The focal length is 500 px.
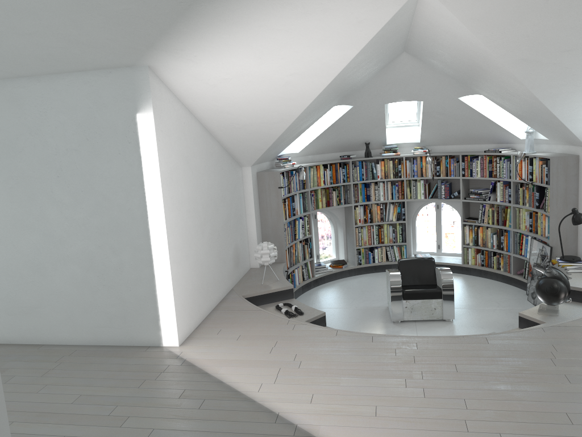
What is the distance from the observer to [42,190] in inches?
189

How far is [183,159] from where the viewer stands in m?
5.09

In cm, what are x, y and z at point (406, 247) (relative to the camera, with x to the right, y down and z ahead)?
(204, 79, 894)

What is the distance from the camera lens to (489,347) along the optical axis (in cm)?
434

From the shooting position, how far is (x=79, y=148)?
4.67 m

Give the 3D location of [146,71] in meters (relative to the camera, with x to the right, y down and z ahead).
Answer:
(-1.27, -1.16, 4.42)

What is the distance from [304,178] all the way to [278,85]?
2656 millimetres

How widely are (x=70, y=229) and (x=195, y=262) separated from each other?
125cm

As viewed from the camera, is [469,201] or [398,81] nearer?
[398,81]

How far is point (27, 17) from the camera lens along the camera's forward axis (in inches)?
148

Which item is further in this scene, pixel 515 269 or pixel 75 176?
pixel 515 269

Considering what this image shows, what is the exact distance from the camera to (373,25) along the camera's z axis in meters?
3.81

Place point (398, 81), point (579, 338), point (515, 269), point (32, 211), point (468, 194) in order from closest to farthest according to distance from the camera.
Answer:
point (579, 338) < point (32, 211) < point (398, 81) < point (515, 269) < point (468, 194)

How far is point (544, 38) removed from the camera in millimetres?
3964

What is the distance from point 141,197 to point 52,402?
5.95 feet

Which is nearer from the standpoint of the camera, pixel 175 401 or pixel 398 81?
pixel 175 401

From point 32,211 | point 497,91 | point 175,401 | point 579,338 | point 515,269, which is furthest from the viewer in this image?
point 515,269

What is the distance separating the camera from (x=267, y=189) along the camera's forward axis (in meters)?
7.38

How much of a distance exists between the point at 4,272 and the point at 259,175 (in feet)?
11.6

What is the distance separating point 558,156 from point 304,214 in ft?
12.2

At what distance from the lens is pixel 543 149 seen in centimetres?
739

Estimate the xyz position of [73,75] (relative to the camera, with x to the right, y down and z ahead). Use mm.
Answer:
(-1968, -1152, 4560)

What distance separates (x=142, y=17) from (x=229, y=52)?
2.46 ft
